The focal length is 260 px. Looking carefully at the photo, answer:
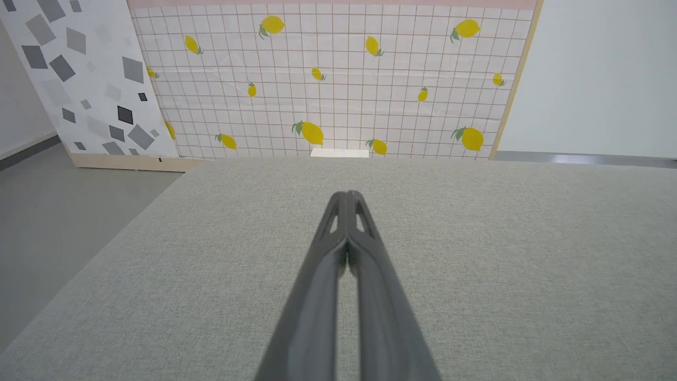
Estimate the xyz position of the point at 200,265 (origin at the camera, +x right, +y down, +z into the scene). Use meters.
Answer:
(-0.145, 0.089, 0.270)

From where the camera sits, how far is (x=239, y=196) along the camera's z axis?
371 millimetres

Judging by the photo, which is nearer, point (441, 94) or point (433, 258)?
point (433, 258)

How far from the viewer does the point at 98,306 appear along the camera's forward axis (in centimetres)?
23.5

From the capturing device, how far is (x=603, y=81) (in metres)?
0.954

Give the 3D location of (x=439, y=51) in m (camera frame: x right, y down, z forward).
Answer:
(0.315, -0.402, 0.786)

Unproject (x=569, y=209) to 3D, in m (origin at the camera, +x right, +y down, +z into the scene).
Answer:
(0.302, 0.037, 0.324)

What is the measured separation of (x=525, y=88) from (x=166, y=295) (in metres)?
1.266

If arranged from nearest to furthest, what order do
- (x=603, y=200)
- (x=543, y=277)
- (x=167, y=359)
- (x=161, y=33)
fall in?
(x=167, y=359), (x=543, y=277), (x=603, y=200), (x=161, y=33)

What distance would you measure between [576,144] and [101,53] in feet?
6.289

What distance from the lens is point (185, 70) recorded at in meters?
0.874

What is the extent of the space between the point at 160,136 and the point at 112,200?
0.311 meters

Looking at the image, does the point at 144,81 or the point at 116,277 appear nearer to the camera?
the point at 116,277

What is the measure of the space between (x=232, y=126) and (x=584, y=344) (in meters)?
1.039

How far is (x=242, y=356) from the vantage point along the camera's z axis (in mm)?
195

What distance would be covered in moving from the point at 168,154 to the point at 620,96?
1.875m

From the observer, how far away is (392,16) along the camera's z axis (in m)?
0.749

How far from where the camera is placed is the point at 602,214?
1.034 feet

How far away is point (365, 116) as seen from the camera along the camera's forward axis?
0.914 meters

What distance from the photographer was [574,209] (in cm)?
32.4

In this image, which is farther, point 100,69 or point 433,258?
point 100,69

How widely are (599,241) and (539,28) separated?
959 mm

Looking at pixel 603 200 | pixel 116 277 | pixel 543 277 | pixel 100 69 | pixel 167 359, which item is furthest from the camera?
pixel 100 69
